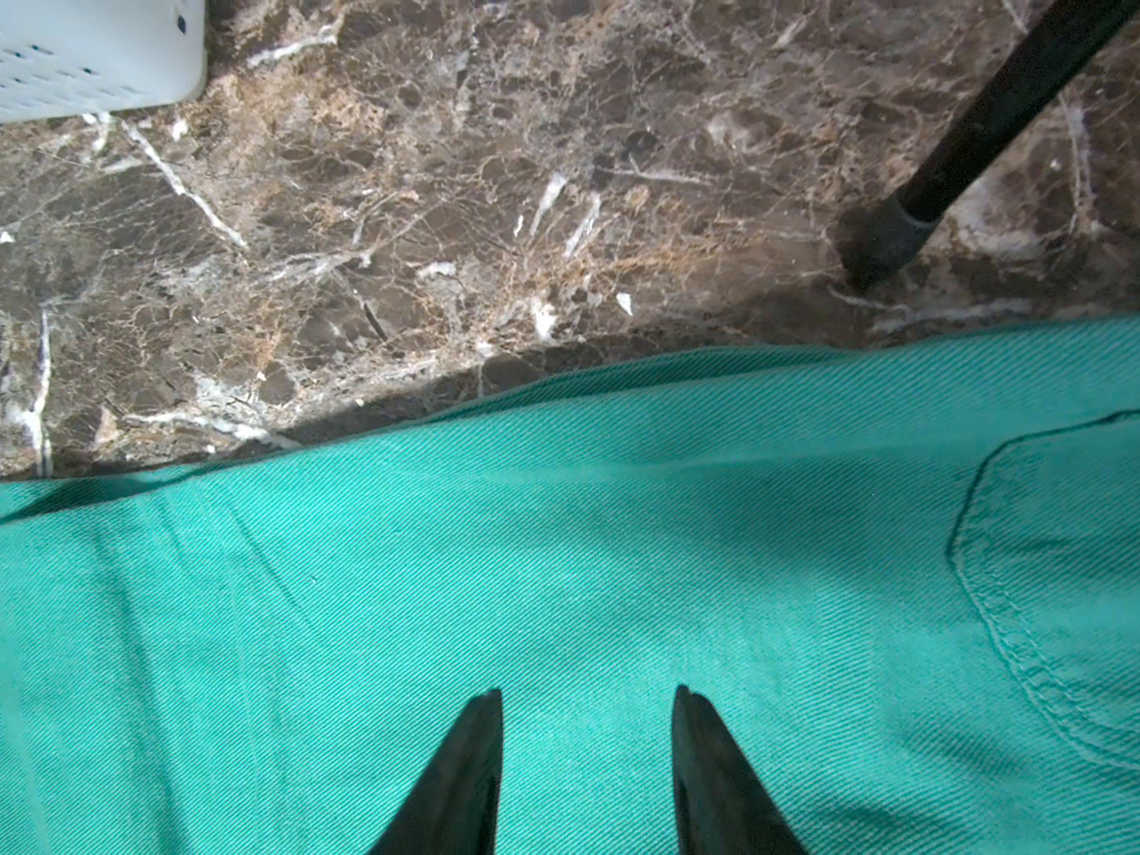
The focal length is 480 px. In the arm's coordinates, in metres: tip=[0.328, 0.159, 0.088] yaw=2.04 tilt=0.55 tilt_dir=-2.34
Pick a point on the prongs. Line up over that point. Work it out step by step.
Prongs: pixel (463, 777)
Going straight down, the gripper lands at: (623, 608)
Offset right in the picture: about -0.013 m
Offset up in the picture: about 0.002 m
Picture right, in the arm's axes = (cos(yaw), sin(yaw)) = (cos(2.04), sin(2.04)) = (-0.452, 0.892)
Picture up, in the arm's axes = (-sin(yaw), cos(yaw)) = (-0.892, -0.452)
Move = offset right * picture right + offset up * picture up = -0.013 * (-0.452, 0.892) + 0.002 * (-0.892, -0.452) = (0.004, -0.013) m
Goal = tip + move = (0.328, 0.159) + (0.004, -0.013) = (0.332, 0.146) m
Distance to move = sqrt(0.004^2 + (-0.013)^2) = 0.014 m
Lined up before moving (within 0.02 m)? 0.014 < 0.02, so yes
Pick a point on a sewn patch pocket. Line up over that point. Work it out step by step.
Sewn patch pocket: pixel (1126, 592)
Going straight down, the gripper lands at: (623, 608)
Offset right in the picture: about 0.137 m
Offset up in the picture: about 0.014 m
Picture right, in the arm's axes = (cos(yaw), sin(yaw)) = (cos(2.04), sin(2.04)) = (-0.452, 0.892)
Picture up, in the arm's axes = (-sin(yaw), cos(yaw)) = (-0.892, -0.452)
Move = offset right * picture right + offset up * picture up = 0.137 * (-0.452, 0.892) + 0.014 * (-0.892, -0.452) = (-0.074, 0.116) m
Goal = tip + move = (0.328, 0.159) + (-0.074, 0.116) = (0.254, 0.275) m
Distance to move = sqrt((-0.074)^2 + 0.116^2) = 0.138 m
Lined up before moving (within 0.02 m)? 0.138 >= 0.02, so no
